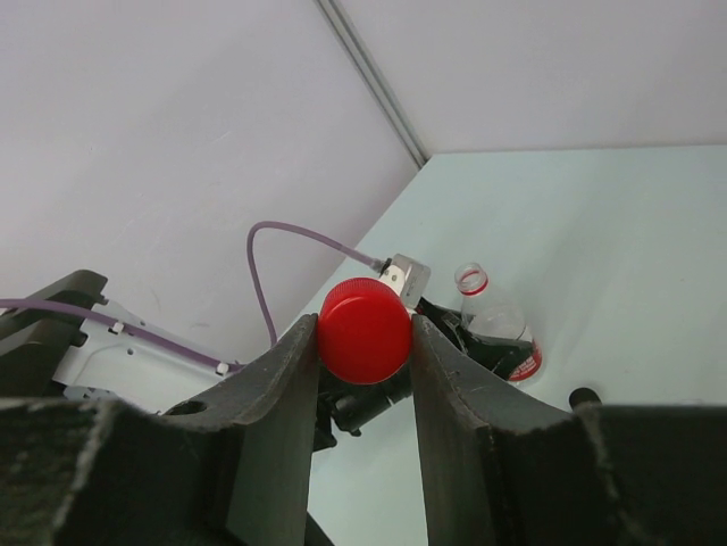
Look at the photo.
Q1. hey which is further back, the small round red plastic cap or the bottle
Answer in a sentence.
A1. Of the small round red plastic cap and the bottle, the one sitting further away is the bottle.

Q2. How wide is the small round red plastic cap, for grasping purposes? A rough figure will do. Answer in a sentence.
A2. The breadth of the small round red plastic cap is about 28 millimeters.

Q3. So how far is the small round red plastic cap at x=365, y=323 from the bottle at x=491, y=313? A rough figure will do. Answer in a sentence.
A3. The Euclidean distance from the small round red plastic cap at x=365, y=323 to the bottle at x=491, y=313 measures 348 millimeters.

